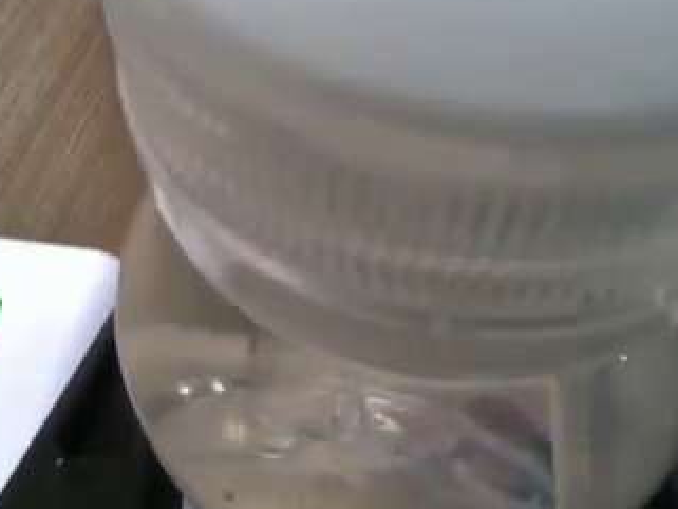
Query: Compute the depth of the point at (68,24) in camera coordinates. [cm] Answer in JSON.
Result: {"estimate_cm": 23}
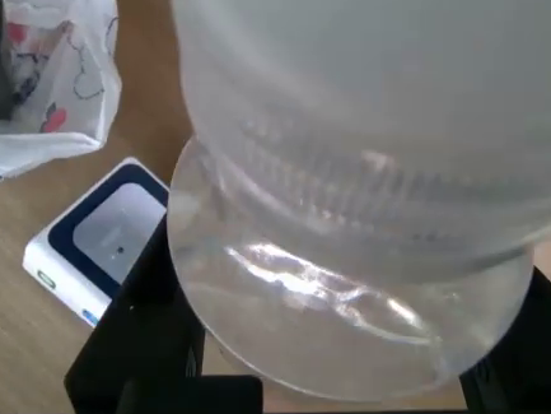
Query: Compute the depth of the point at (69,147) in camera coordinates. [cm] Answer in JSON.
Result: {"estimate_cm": 33}
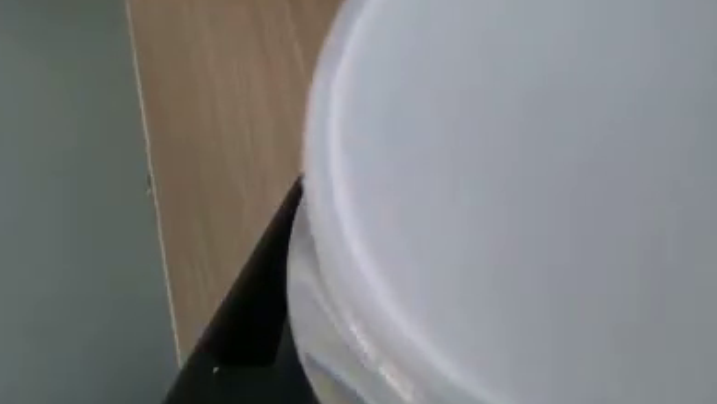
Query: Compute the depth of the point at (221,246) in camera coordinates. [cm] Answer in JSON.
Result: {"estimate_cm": 46}
